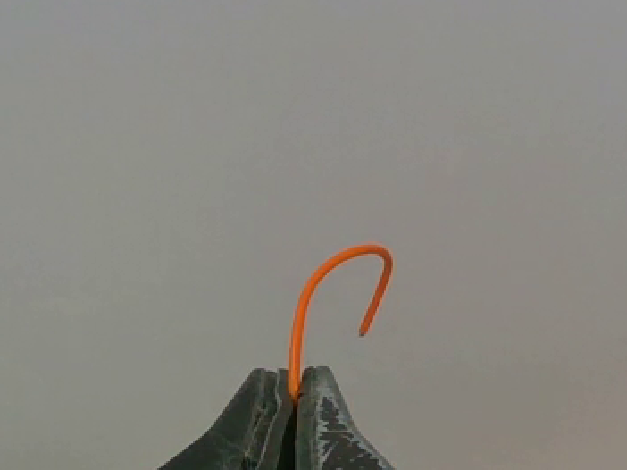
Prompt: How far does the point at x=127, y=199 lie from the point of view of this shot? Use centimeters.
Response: Approximately 35.3 cm.

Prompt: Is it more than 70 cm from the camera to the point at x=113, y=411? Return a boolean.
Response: false

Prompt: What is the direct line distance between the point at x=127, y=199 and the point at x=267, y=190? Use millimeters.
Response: Best guess: 64 mm.

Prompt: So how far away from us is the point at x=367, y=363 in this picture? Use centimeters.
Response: Estimated at 46.6 cm.

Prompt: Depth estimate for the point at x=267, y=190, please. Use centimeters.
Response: Looks like 36.7 cm.

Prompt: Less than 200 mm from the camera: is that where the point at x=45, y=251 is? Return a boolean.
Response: false

